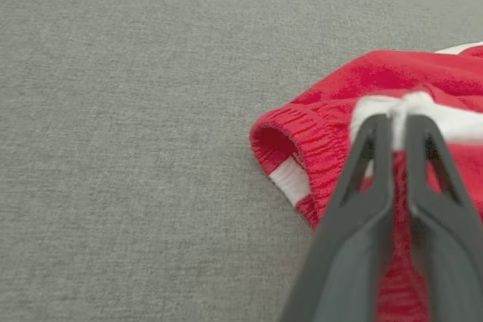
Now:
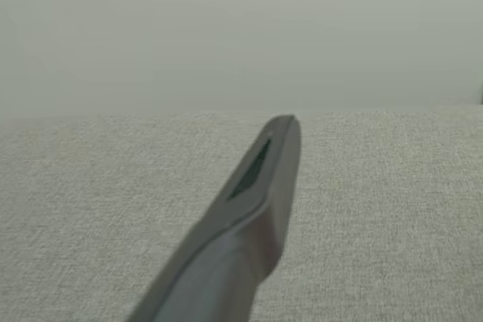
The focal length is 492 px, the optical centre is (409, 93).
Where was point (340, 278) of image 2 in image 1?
[223, 99]
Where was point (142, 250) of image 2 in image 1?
[25, 57]
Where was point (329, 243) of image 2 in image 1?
[215, 71]
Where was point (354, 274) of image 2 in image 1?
[236, 98]
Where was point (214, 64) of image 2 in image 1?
out of view
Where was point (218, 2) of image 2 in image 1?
out of view
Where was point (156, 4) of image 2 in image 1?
out of view
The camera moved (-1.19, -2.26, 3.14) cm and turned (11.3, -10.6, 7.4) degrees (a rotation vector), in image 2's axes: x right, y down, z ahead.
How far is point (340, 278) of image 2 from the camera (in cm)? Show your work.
In image 1: (223, 99)
Lens distortion: small
With the camera's turn undone = (223, 99) rotated by (-11.3, 10.6, -7.4) degrees = (326, 213)
Disparity in y = 213 − 278 = -65 px
Pixels from centre = 213 − 93 = 120 px
Depth = (focal length × move down − pixels from centre × move ahead) / disparity = (492 × (-2.26) − 120 × 3.14) / (-65) = (-1111.92 − 376.8) / (-65) = -1488.72 / (-65) = 22.9 cm
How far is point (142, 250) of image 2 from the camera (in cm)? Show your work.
In image 1: (25, 57)
Lens distortion: too large to triangulate
Depth ≈ 24.0 cm
